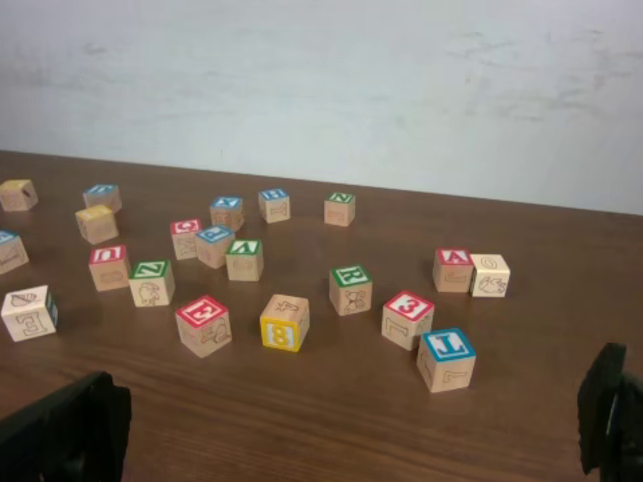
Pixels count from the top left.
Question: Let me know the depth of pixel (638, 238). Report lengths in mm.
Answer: 502 millimeters

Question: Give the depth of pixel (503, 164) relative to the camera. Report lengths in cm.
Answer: 57.0 centimeters

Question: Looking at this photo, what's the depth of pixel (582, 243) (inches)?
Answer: 19.4 inches

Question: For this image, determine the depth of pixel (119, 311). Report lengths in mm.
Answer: 390 millimeters

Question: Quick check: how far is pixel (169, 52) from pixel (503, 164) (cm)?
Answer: 48.6 centimeters

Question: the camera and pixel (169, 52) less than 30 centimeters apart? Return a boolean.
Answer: False

